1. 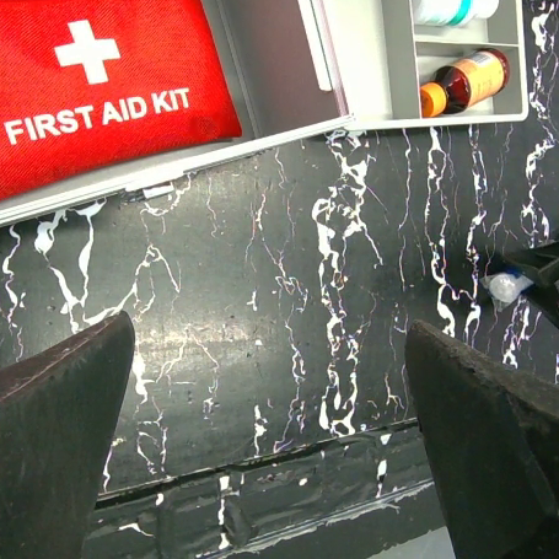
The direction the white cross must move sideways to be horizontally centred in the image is right.
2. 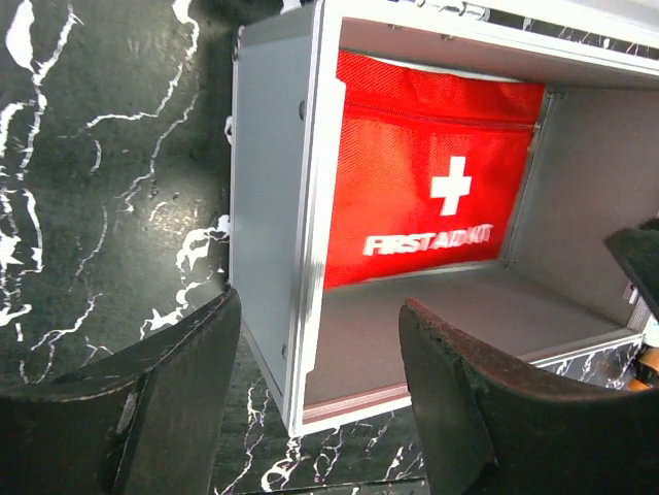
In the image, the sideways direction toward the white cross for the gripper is right.
